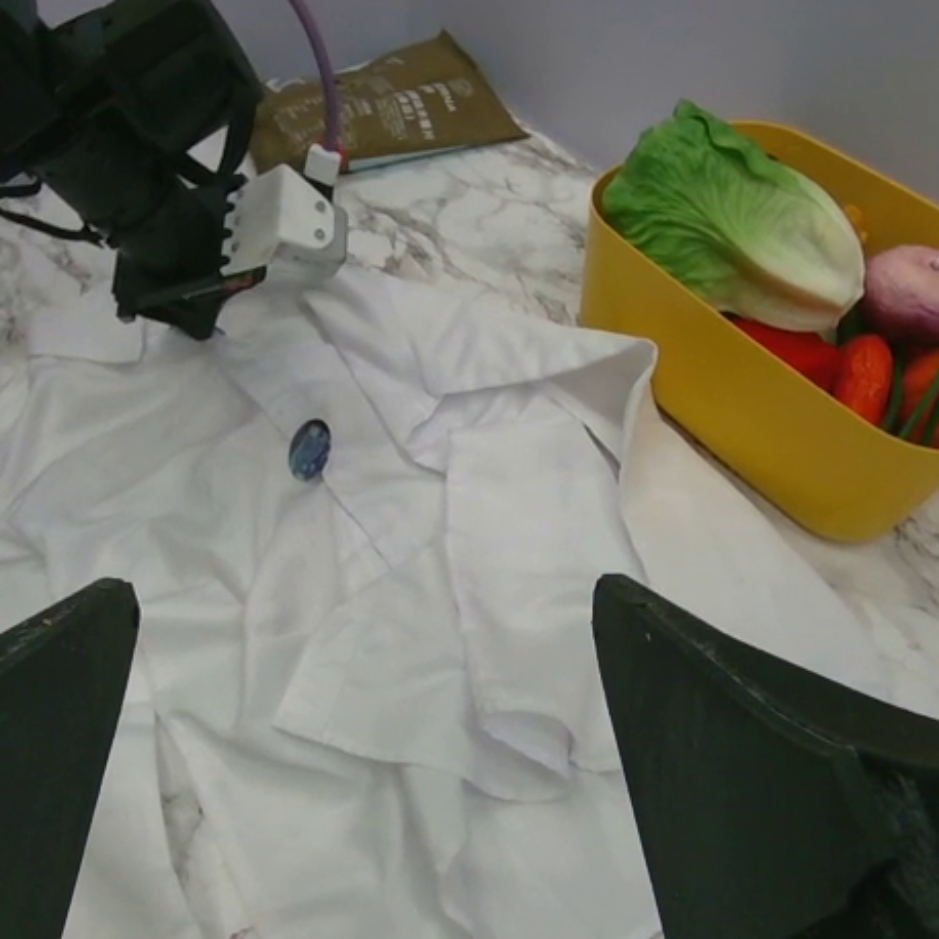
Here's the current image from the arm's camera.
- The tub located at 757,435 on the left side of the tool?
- no
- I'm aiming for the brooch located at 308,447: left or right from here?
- Easy: left.
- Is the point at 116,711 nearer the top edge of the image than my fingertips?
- No.
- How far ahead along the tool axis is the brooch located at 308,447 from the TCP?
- 287mm in the pointing direction.
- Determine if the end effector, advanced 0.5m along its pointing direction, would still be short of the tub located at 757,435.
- no
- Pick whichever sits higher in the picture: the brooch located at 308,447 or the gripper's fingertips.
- The brooch located at 308,447 is higher in the picture.
